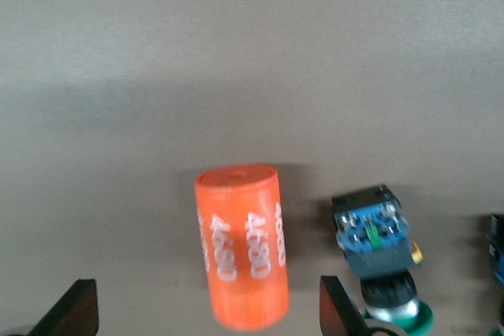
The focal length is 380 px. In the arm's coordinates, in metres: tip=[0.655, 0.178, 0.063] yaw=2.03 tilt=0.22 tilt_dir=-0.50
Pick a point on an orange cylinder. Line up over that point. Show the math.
Orange cylinder: at (238, 203)
Where the gripper would land: (224, 252)
Gap right in the image: about 0.008 m
Gap up in the image: about 0.027 m
Image right, in the arm's axes = (cos(yaw), sin(yaw)) = (cos(2.03), sin(2.03)) = (-0.443, 0.896)
Image up, in the arm's axes = (-sin(yaw), cos(yaw)) = (-0.896, -0.443)
Move = gap right * image right + gap up * image up = 0.008 * (-0.443, 0.896) + 0.027 * (-0.896, -0.443) = (-0.028, -0.005) m
New position = tip + move = (0.655, 0.178) + (-0.028, -0.005) = (0.627, 0.173) m
Length of the move = sqrt((-0.028)^2 + (-0.005)^2) = 0.028 m
Lined up already (within 0.02 m)? 0.028 >= 0.02, so no
